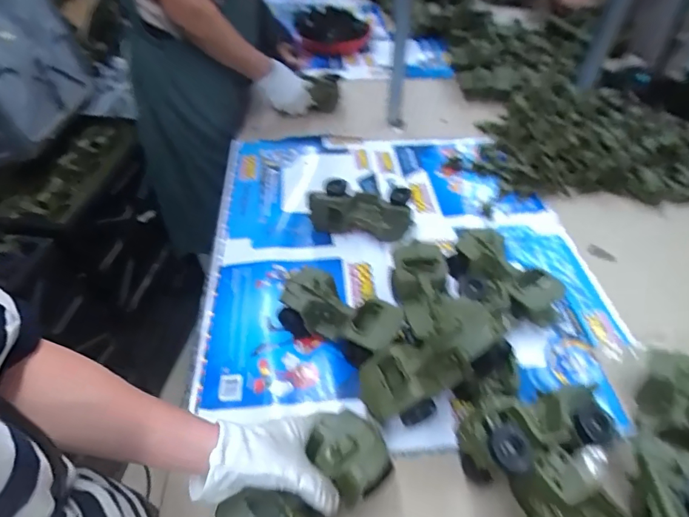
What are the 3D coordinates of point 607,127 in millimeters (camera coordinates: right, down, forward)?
(564, -281, 943)

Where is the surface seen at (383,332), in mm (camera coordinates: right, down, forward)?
(49, 94, 562)

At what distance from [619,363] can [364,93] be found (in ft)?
2.913

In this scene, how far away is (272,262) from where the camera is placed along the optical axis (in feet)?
2.403

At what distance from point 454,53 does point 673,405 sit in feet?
3.694

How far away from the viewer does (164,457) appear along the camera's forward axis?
37.7 cm

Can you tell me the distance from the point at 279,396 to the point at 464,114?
0.870 m

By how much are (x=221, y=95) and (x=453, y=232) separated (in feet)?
1.964

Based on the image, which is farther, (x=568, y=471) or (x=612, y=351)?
(x=612, y=351)

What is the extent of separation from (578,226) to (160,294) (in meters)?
1.057

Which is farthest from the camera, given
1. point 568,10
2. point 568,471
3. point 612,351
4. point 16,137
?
point 568,10

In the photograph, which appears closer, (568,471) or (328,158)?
(568,471)

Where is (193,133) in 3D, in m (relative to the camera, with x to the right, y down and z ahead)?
(-0.354, -0.294, 1.033)

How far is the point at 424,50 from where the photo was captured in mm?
1435

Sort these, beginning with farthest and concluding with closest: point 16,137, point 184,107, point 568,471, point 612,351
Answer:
1. point 184,107
2. point 16,137
3. point 612,351
4. point 568,471

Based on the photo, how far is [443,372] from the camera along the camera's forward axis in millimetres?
522

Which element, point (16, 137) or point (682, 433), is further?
point (16, 137)

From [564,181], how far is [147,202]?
0.953 meters

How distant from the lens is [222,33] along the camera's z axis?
2.861 ft

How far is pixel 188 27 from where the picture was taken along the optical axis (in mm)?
832

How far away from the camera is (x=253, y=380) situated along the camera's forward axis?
587 mm

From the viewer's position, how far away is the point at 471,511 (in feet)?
1.568

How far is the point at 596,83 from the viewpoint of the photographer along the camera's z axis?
1081mm
